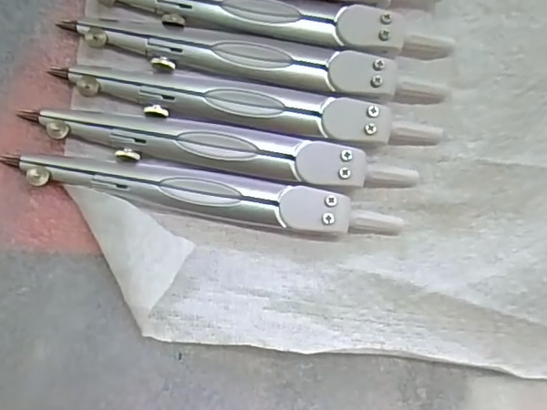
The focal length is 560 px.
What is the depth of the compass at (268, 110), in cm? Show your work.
Edge pixels: (49, 72), (441, 132)
Physical size ≈ 13.2 cm
Size in the image = √((441 − 49)² + (132 − 72)²) = 397 px
Distance = focal length × physical size / size in the image = 560 × 13.2 / 397 = 18.6 cm
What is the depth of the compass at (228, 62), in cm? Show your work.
Edge pixels: (61, 27), (444, 86)
Physical size ≈ 13.1 cm
Size in the image = √((444 − 61)² + (86 − 27)²) = 388 px
Distance = focal length × physical size / size in the image = 560 × 13.1 / 388 = 18.9 cm
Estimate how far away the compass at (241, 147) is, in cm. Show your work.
Edge pixels: (17, 112), (418, 180)
Physical size ≈ 13.4 cm
Size in the image = √((418 − 17)² + (180 − 112)²) = 407 px
Distance = focal length × physical size / size in the image = 560 × 13.4 / 407 = 18.4 cm
